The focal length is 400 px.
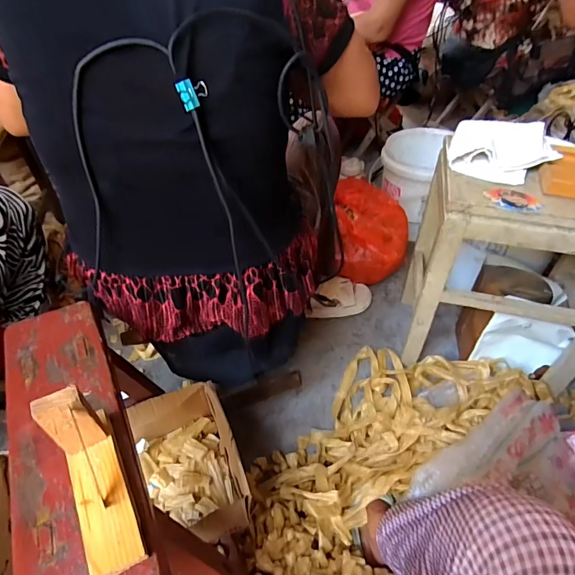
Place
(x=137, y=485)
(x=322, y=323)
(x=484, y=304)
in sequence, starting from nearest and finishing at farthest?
(x=137, y=485), (x=484, y=304), (x=322, y=323)

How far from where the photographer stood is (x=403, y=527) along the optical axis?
524 millimetres

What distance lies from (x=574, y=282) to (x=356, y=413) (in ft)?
1.854

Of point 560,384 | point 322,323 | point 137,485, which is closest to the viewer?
point 137,485

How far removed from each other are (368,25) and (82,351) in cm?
112.1

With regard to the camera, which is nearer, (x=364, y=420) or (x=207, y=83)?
(x=207, y=83)

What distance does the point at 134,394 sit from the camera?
2.048ft

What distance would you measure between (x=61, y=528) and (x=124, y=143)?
38.9 cm

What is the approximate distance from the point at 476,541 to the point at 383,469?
1.229 ft

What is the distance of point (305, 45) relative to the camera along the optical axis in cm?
49.3

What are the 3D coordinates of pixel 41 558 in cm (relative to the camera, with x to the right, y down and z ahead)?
(-21.7, 23.8, 32.8)

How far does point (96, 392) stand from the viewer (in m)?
0.452

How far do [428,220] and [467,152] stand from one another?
0.726 feet

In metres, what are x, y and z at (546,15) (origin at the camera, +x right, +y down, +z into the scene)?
(0.910, -0.947, 1.538)

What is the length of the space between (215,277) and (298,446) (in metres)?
0.443

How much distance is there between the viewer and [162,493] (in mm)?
607

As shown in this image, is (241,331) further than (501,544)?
Yes

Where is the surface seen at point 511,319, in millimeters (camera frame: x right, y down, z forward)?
(449, 69, 821)

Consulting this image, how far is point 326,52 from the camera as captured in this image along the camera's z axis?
1.783ft

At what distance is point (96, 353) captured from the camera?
495mm

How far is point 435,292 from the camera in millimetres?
792

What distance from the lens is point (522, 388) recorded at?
2.811 ft

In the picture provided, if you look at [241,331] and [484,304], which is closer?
[241,331]
